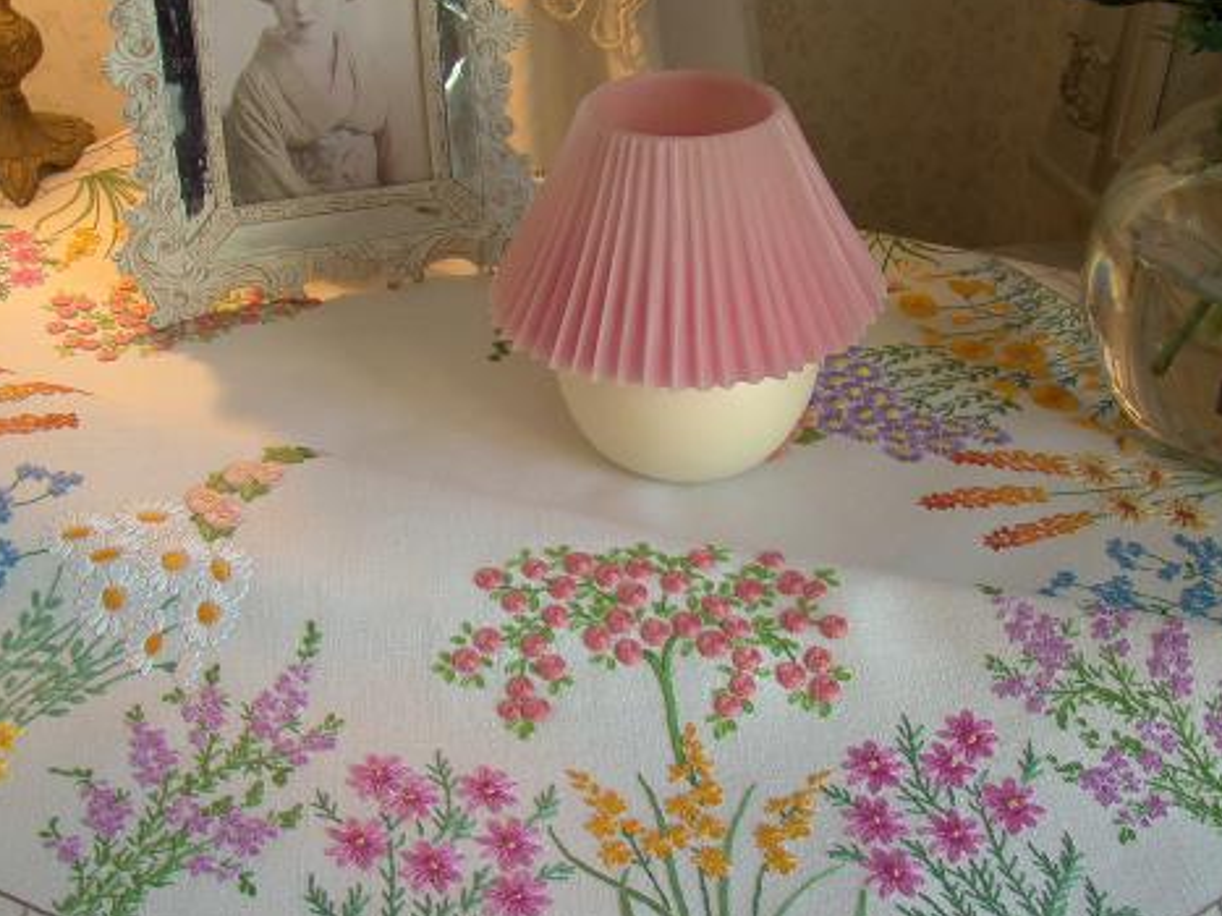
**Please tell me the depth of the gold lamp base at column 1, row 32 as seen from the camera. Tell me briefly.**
Looks like 151.9 centimeters.

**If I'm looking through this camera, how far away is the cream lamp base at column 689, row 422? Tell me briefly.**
Estimated at 121.6 centimeters.

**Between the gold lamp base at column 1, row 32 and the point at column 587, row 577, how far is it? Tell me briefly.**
Approximately 60.9 centimeters.

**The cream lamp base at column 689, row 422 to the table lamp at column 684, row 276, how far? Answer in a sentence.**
It's about 8.8 centimeters.

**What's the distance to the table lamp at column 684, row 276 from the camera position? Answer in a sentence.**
I'd estimate 116.3 centimeters.

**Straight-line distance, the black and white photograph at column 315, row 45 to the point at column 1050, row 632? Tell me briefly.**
Estimated: 50.1 centimeters.

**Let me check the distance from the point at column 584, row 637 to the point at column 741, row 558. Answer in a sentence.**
I get 9.7 centimeters.

